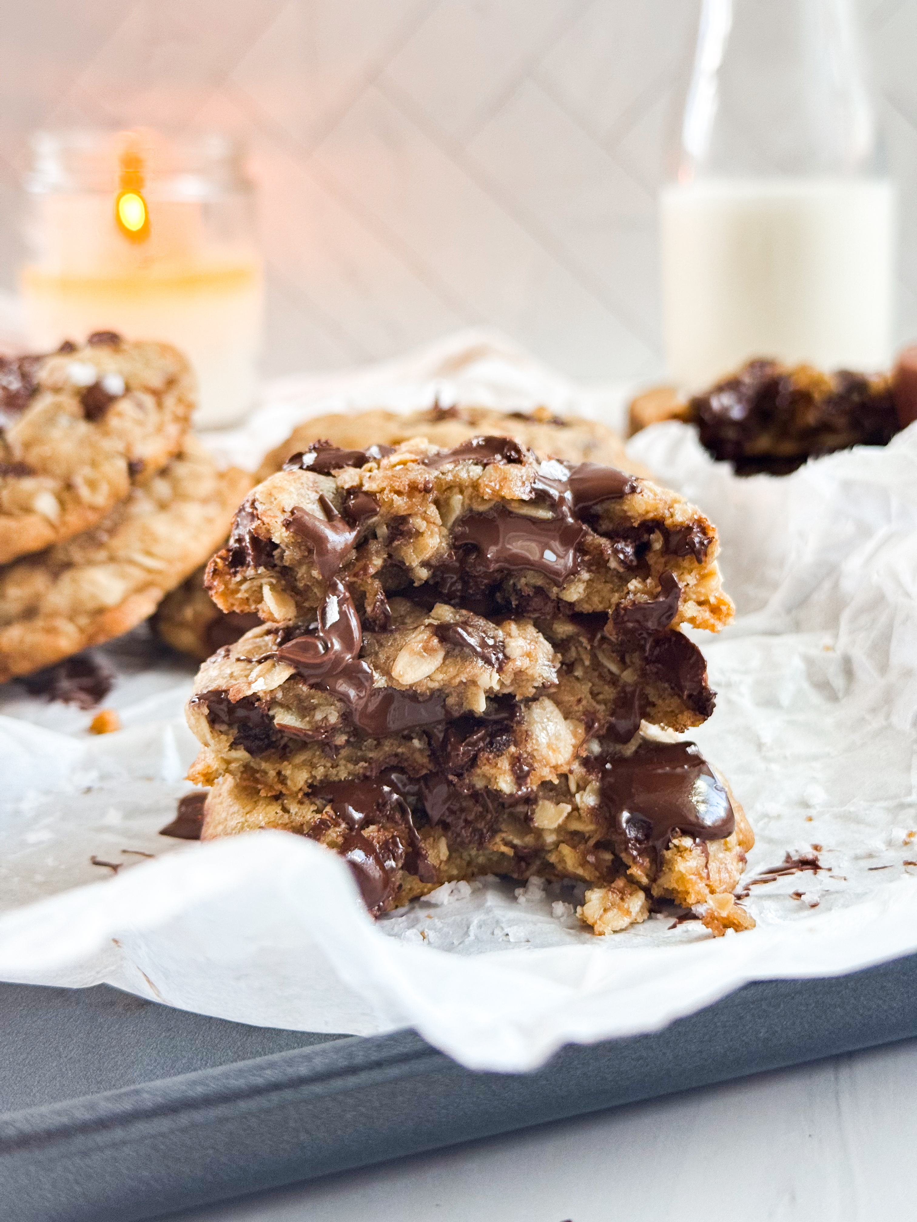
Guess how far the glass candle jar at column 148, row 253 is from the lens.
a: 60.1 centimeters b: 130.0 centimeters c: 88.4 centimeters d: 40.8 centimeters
a: 60.1 centimeters
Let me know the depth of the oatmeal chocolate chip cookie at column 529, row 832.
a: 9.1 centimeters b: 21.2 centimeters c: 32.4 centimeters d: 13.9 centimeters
c: 32.4 centimeters
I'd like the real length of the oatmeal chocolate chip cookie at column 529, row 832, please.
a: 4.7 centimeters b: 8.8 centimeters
b: 8.8 centimeters
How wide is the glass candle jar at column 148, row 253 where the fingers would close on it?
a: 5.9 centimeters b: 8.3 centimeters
b: 8.3 centimeters
